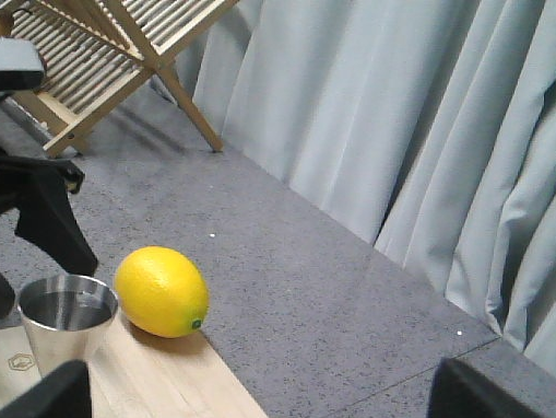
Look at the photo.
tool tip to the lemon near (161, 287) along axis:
27 centimeters
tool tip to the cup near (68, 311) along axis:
13 centimeters
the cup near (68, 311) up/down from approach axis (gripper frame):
Down 4 centimeters
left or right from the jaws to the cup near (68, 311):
Left
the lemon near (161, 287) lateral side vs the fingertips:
Left
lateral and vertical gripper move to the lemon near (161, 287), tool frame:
Left 8 centimeters, down 9 centimeters
